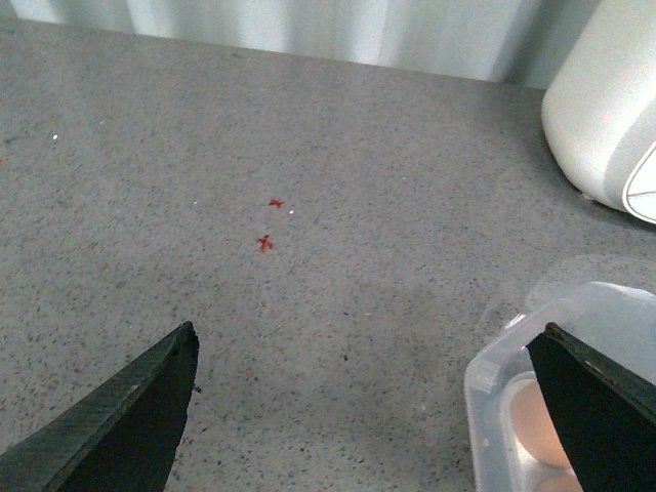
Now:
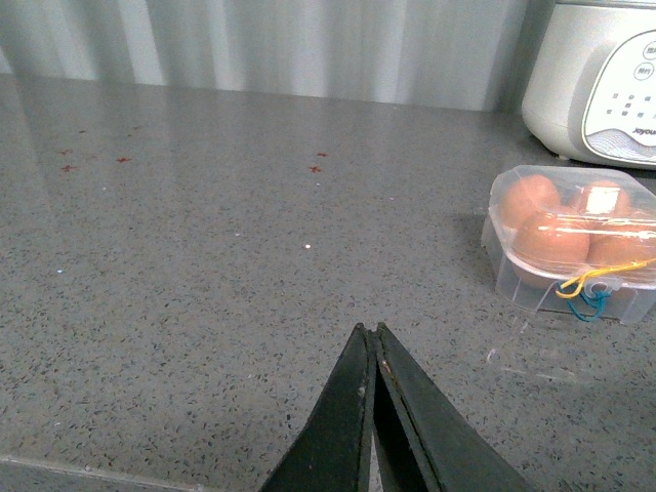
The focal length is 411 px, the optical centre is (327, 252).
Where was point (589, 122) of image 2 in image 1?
[635, 183]
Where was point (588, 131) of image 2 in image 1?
[632, 191]
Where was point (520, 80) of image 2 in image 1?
[541, 45]
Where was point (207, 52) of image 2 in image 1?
out of view
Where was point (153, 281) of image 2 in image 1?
out of view
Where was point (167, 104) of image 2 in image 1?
[61, 72]
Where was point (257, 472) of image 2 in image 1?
out of view
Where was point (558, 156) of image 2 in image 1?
[580, 193]
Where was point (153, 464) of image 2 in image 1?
out of view
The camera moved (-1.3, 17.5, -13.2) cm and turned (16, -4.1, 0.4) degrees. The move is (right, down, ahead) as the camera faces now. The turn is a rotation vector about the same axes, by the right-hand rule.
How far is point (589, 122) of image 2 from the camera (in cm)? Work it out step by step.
In image 1: (635, 183)
Lens distortion: small
Corrected for the turn = (635, 183) rotated by (-16, 4.1, -0.4) degrees = (680, 296)
Disparity in y = 296 - 122 = 174 px
Pixels from centre = 296 - 252 = 44 px
Depth = (focal length * move down - pixels from centre * move ahead) / disparity = (411 * 17.5 - 44 * (-13.2)) / 174 = (7192.5 - (-580.8)) / 174 = 7773.3 / 174 = 44.7 cm
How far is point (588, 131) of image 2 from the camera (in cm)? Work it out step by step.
In image 1: (632, 191)
Lens distortion: small
Corrected for the turn = (632, 191) rotated by (-16, 4.1, -0.4) degrees = (679, 304)
Disparity in y = 304 - 131 = 173 px
Pixels from centre = 304 - 252 = 52 px
Depth = (focal length * move down - pixels from centre * move ahead) / disparity = (411 * 17.5 - 52 * (-13.2)) / 173 = (7192.5 - (-686.4)) / 173 = 7878.9 / 173 = 45.5 cm
